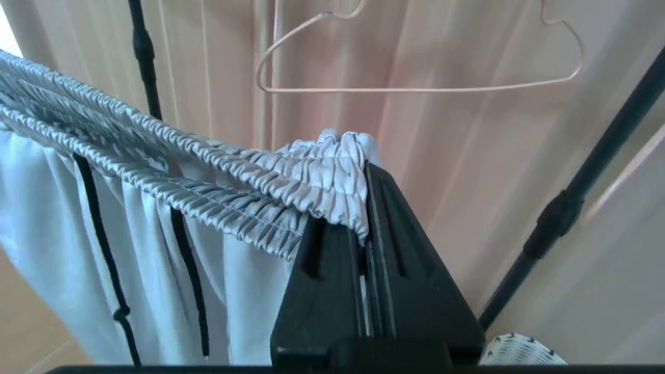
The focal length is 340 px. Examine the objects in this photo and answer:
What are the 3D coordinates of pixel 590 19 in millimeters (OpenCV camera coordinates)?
(434, -280, 553)

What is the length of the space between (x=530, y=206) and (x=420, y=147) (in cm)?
28.4

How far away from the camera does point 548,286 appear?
0.81 meters

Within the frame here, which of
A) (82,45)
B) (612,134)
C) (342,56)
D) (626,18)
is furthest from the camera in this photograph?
(82,45)

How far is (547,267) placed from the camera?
0.81 meters

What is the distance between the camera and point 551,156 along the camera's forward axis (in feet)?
2.26

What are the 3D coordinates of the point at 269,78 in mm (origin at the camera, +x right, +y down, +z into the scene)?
(-146, -268, 826)

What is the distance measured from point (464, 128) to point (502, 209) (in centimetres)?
22.6

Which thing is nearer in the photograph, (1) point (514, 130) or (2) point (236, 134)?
(1) point (514, 130)

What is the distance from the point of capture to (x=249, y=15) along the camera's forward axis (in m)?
0.75

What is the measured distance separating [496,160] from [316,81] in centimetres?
44.1

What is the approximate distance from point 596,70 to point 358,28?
1.434 feet

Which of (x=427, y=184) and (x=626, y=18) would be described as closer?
(x=626, y=18)

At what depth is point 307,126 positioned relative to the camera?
86.7 cm

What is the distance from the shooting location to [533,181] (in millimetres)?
730

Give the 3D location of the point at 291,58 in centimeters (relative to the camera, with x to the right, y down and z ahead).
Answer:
(-8.5, -29.0, 75.9)

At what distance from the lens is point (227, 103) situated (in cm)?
89.2

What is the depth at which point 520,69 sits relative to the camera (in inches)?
24.60

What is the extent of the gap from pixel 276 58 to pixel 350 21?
0.626ft

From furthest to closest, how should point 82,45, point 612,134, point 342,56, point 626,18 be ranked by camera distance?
point 82,45
point 342,56
point 626,18
point 612,134

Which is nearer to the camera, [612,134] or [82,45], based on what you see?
[612,134]

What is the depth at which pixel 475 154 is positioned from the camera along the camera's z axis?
745 mm

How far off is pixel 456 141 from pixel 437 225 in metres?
0.25
